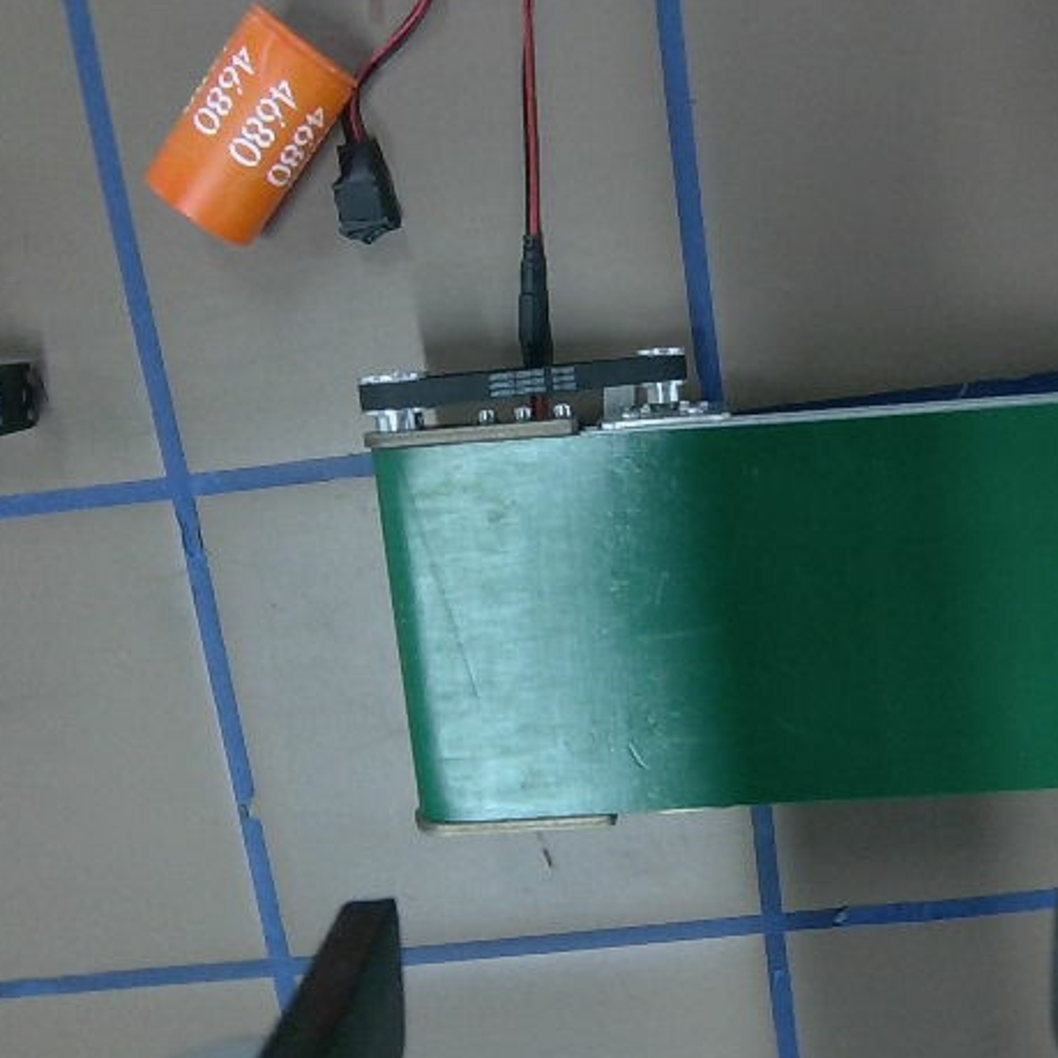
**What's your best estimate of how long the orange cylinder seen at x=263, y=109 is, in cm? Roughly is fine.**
8 cm.

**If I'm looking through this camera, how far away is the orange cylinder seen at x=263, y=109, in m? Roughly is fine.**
0.40 m.

